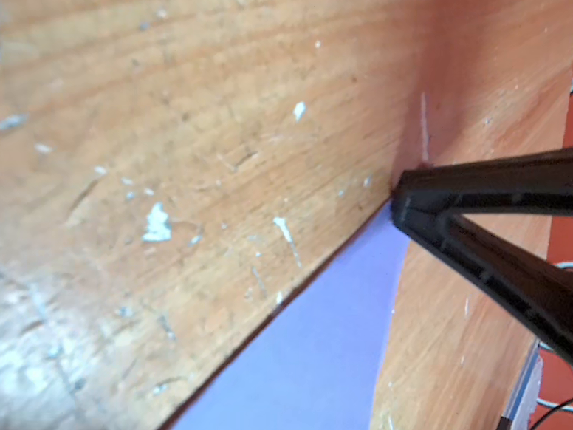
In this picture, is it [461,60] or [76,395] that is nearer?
[76,395]

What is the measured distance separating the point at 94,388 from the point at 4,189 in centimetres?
3.6

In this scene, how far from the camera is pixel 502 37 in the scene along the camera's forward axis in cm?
26.8

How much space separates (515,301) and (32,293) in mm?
165

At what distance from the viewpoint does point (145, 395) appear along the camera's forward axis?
87 millimetres

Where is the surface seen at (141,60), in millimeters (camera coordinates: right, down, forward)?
(-23, -23, 75)

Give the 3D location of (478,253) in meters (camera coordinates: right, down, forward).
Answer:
(0.059, 0.012, 0.185)

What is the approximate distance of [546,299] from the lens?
183 mm

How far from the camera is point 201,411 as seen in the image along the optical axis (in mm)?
103

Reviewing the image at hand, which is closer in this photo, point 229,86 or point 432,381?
point 229,86

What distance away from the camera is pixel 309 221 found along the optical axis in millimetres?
132

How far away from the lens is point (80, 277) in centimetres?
7.1

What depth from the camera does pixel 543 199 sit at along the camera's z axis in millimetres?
169

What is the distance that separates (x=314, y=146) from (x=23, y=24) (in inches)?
3.16

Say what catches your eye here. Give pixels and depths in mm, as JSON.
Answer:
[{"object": "paper", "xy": [282, 412], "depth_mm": 135}]

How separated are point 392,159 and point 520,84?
0.180 metres

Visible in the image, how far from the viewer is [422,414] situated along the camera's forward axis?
0.263 metres

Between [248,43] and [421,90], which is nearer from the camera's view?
[248,43]
